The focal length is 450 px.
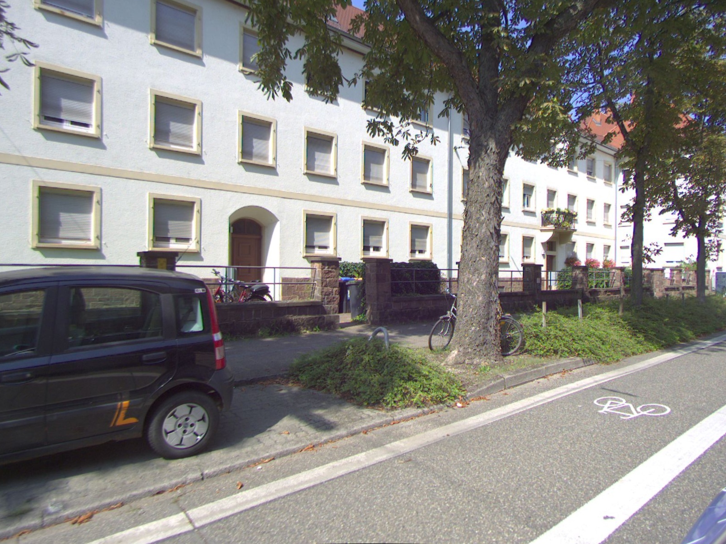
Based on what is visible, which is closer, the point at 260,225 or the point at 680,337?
the point at 680,337

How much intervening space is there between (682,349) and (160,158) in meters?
14.2

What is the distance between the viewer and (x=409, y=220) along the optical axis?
20.1 meters

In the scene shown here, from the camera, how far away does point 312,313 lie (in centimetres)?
1003

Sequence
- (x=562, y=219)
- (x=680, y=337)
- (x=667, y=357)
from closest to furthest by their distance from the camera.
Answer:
(x=667, y=357) → (x=680, y=337) → (x=562, y=219)

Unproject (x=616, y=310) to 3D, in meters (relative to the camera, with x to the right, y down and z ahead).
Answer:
(6.15, 0.89, 10.78)

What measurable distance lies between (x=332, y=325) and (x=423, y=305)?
3029 millimetres

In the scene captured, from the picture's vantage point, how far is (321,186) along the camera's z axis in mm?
17289

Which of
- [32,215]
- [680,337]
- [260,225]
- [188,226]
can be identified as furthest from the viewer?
[260,225]

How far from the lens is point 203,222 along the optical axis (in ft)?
47.8

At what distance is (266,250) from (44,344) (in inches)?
522

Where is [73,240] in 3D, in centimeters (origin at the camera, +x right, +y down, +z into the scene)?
(-793, -83, 1254)

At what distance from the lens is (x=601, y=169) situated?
31873 millimetres

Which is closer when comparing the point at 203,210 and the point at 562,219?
the point at 203,210

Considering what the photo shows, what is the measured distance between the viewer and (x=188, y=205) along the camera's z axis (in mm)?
14380

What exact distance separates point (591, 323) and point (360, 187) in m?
11.6

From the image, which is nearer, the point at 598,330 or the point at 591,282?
the point at 598,330

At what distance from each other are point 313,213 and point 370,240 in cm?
302

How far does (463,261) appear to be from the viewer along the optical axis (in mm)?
7230

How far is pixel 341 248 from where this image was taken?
17882mm

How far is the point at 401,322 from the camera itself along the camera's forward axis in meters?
11.6

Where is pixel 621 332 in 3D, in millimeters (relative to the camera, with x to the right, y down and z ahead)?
(5171, 1172, 8889)

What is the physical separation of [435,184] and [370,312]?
1137 cm
